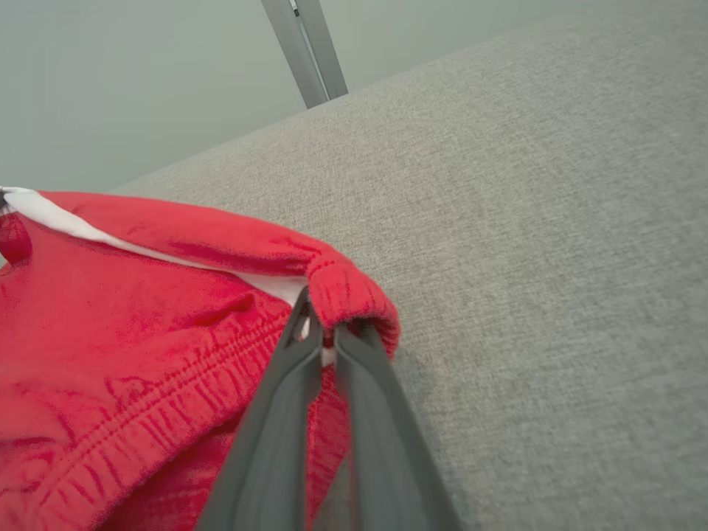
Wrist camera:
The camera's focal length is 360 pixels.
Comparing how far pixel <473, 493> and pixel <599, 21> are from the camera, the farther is pixel <599, 21>.
